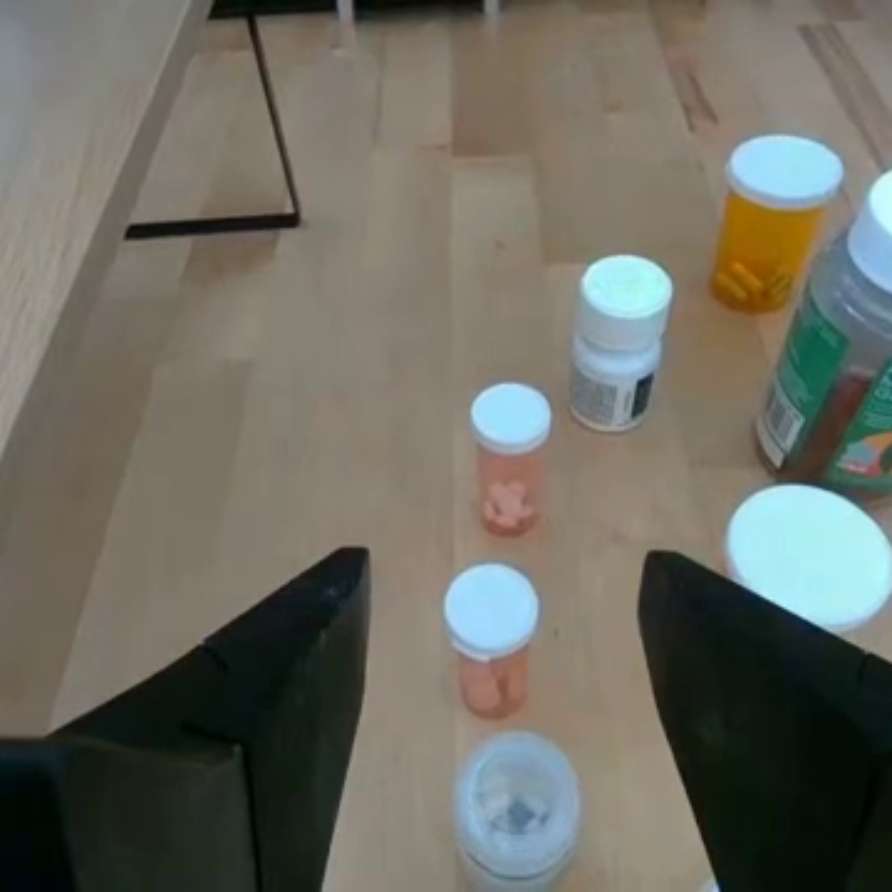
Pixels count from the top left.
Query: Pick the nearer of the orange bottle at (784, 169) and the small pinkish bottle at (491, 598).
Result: The small pinkish bottle sits closer.
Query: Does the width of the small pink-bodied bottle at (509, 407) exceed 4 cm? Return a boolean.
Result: false
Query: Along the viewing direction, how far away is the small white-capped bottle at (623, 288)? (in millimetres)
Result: Close to 301 mm.
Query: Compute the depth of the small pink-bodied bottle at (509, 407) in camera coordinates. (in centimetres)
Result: It's about 28 cm away.
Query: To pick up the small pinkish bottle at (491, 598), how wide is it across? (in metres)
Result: I'd put it at 0.02 m.
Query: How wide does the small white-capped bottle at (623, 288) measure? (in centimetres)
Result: Around 3 cm across.
